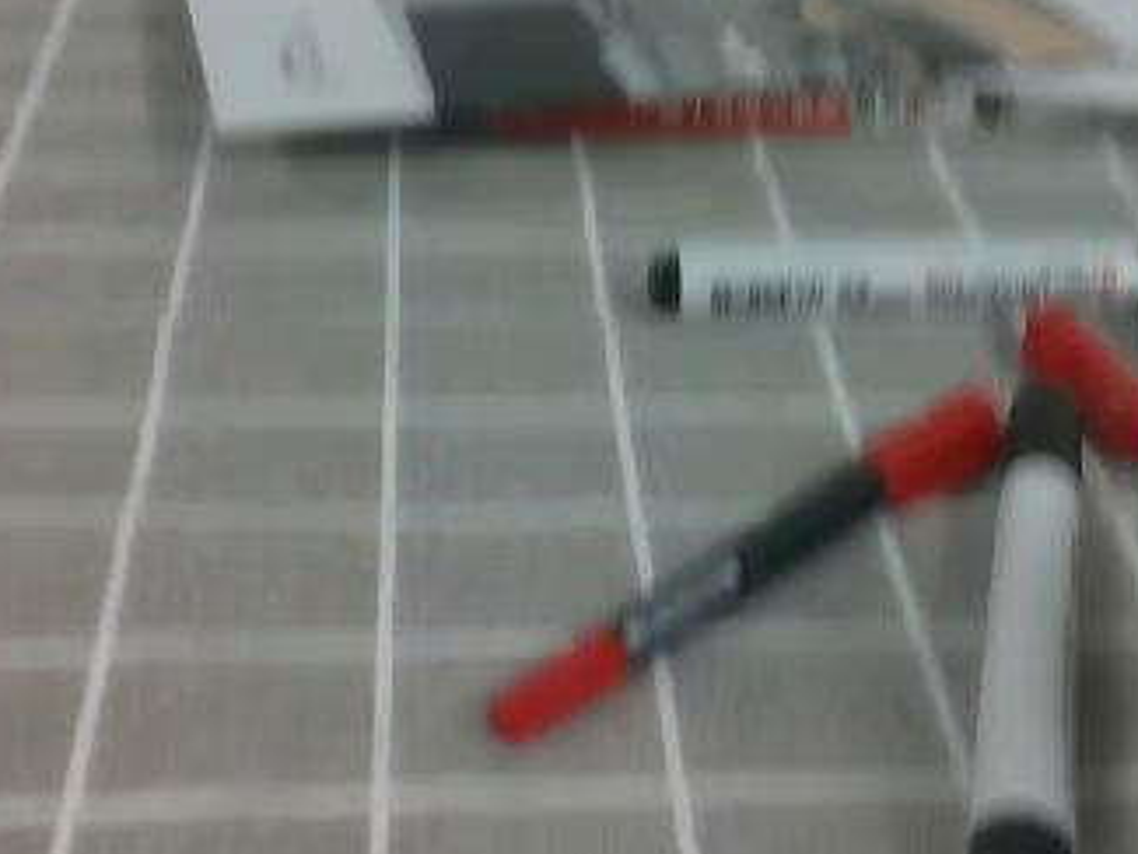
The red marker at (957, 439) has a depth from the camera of 427 mm.
